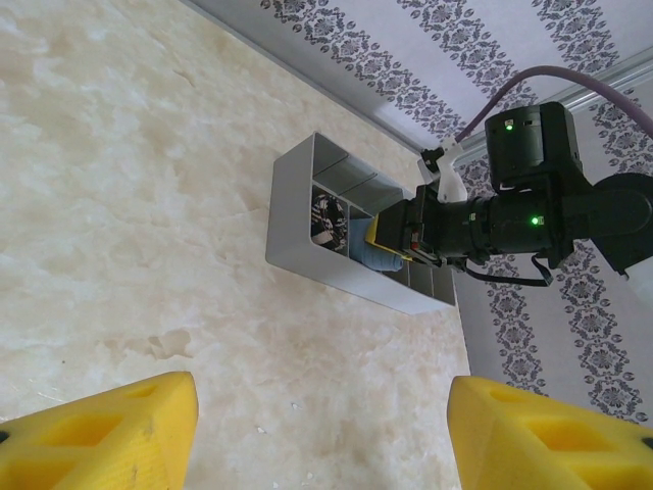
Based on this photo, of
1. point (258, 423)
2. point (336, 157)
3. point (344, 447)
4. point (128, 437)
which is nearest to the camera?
point (128, 437)

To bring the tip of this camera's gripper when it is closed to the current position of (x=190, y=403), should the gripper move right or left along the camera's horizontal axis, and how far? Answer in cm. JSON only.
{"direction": "left", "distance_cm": 3.0}

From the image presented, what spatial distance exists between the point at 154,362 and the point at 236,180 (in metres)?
0.23

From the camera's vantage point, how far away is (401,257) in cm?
47.1

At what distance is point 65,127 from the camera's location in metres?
0.36

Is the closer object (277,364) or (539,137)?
(539,137)

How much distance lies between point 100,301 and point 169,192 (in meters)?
0.13

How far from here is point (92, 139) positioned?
1.217ft

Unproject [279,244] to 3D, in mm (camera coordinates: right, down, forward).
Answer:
(-47, -5, 465)

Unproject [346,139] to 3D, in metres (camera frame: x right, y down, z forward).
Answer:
(0.045, -0.186, 0.686)

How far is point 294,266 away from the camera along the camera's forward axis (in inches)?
19.24

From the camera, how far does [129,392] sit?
0.262 feet

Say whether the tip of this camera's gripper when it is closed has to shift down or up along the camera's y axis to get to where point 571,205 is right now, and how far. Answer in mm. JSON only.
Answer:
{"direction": "up", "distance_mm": 68}

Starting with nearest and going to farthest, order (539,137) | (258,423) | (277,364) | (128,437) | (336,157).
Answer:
1. (128,437)
2. (539,137)
3. (258,423)
4. (277,364)
5. (336,157)

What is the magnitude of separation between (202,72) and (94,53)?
127mm

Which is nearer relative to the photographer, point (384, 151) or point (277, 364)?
point (277, 364)

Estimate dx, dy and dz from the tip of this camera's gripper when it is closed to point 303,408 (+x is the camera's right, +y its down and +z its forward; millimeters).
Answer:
(-19, 147, 359)

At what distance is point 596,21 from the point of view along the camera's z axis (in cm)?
62.0

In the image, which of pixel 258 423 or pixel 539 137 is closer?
pixel 539 137

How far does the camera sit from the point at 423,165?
1.454 feet

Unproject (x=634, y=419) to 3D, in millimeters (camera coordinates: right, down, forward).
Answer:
(487, 264, 615)

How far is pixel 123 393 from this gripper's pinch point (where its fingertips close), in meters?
0.04

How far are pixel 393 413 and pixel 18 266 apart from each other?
473 millimetres

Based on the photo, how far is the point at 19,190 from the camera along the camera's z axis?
1.039 ft

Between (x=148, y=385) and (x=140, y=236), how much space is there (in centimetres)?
32.5

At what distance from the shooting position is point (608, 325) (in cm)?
66.3

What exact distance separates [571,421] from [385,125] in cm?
81.4
